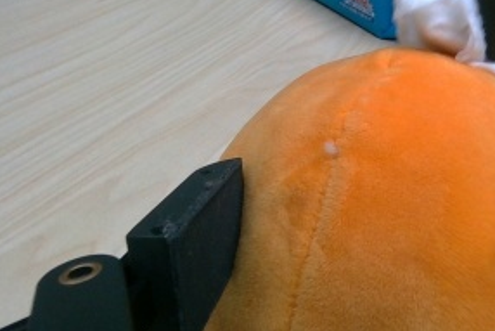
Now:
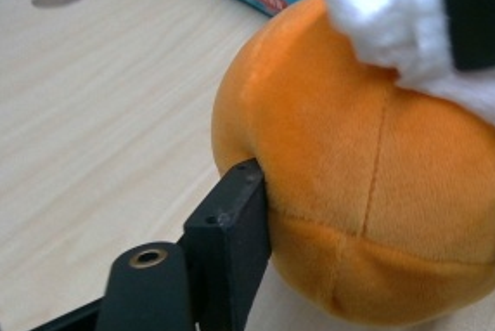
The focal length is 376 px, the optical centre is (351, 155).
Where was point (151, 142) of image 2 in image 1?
[189, 96]
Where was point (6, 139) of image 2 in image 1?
[38, 80]
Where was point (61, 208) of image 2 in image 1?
[100, 149]
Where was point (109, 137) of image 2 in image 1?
[146, 88]
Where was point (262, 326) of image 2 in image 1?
hidden
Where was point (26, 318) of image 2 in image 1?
[71, 247]
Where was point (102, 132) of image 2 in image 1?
[139, 82]
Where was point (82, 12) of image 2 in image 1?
out of view
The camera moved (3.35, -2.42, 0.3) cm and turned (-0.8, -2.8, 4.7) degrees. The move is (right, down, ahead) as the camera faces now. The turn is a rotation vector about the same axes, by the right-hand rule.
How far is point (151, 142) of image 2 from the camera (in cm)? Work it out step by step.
Same point in image 1: (189, 96)
Lens distortion: small
Corrected for the turn = (189, 96) rotated by (0.8, 2.8, -4.7) degrees = (206, 104)
Parallax in x = 206 - 151 = 55 px
Pixels from centre = 206 - 351 = -145 px
Depth = (focal length * move right - pixels from centre * move ahead) / parallax = (376 * 3.35 - (-145) * 0.3) / 55 = (1259.6 - (-43.5)) / 55 = 1303.1 / 55 = 23.7 cm
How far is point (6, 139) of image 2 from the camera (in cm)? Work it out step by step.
Same point in image 1: (38, 80)
Lens distortion: small
Corrected for the turn = (38, 80) rotated by (0.8, 2.8, -4.7) degrees = (62, 102)
Parallax in x = 62 - 6 = 56 px
Pixels from centre = 62 - 351 = -289 px
Depth = (focal length * move right - pixels from centre * move ahead) / parallax = (376 * 3.35 - (-289) * 0.3) / 56 = (1259.6 - (-86.7)) / 56 = 1346.3 / 56 = 24.0 cm
